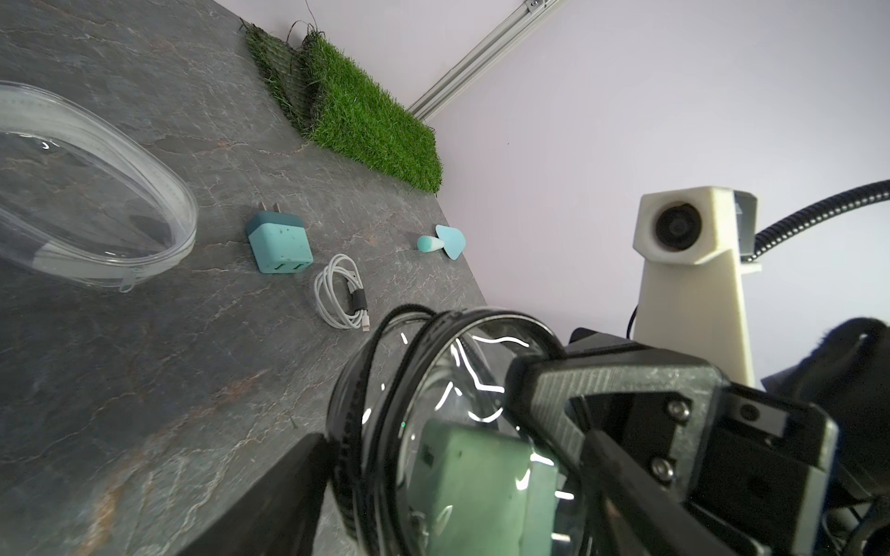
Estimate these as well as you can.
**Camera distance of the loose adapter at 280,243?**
~0.26 m

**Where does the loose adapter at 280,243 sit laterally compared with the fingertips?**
0.14 m to the left

